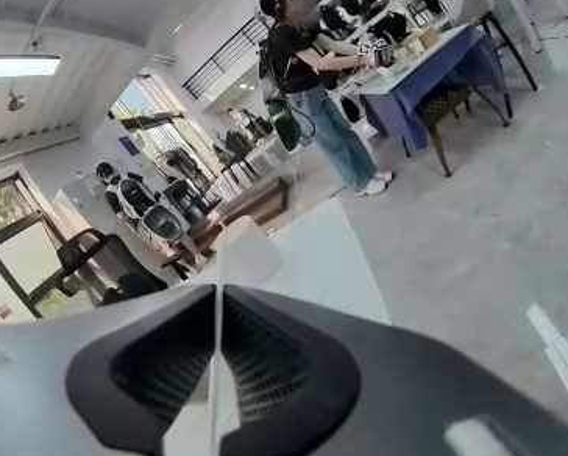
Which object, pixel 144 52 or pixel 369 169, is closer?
pixel 369 169

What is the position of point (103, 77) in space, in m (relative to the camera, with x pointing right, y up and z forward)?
(-2.469, 2.043, 2.201)

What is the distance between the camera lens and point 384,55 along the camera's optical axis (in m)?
1.070

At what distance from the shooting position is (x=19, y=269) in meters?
1.738

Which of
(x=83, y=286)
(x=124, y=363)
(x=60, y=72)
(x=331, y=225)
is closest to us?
(x=124, y=363)

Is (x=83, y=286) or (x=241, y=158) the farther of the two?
(x=241, y=158)

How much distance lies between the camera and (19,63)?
2.461ft

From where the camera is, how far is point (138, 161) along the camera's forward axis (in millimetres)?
3693

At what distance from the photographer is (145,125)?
3.791 meters

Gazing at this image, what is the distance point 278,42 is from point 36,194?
3.424 meters

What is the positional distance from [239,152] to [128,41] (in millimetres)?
2169

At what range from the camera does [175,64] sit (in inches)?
158.13

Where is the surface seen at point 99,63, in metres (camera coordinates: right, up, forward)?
(-2.287, 2.028, 1.889)

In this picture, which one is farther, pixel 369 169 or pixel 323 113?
pixel 369 169

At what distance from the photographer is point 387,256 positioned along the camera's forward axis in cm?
131.2

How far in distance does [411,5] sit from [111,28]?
319.1cm

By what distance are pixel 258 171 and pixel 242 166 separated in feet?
1.187

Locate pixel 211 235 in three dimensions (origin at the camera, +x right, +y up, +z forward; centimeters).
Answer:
(-95.9, -11.8, 310.2)

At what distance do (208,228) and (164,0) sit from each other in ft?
10.093

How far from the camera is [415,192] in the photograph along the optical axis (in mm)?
1486

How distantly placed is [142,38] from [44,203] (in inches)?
104.74

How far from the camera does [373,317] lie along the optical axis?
238 mm

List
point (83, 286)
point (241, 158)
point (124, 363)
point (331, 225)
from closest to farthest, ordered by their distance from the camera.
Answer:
point (124, 363) → point (331, 225) → point (83, 286) → point (241, 158)
